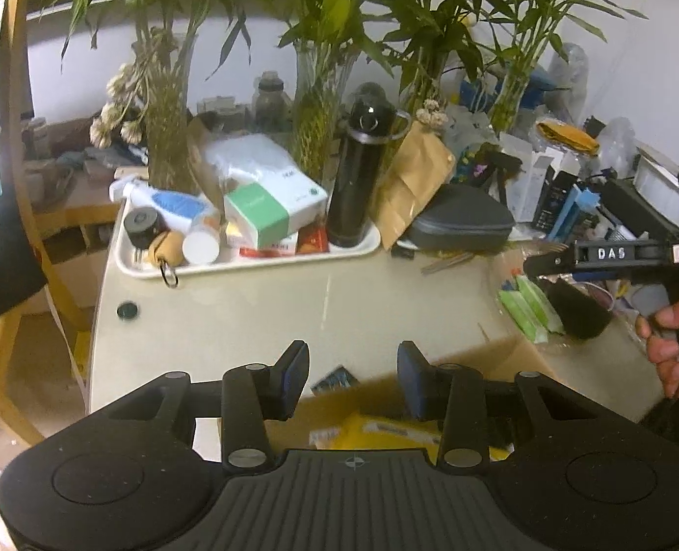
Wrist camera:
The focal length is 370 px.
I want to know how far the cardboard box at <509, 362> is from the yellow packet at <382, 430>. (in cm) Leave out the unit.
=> 15.2
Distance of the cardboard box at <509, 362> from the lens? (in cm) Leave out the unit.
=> 30.4
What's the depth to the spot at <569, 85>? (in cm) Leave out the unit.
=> 107.6
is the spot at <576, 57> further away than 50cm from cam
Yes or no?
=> Yes.
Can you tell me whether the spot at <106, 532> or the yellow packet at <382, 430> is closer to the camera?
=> spot at <106, 532>
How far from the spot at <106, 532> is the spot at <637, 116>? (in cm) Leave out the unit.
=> 157.6
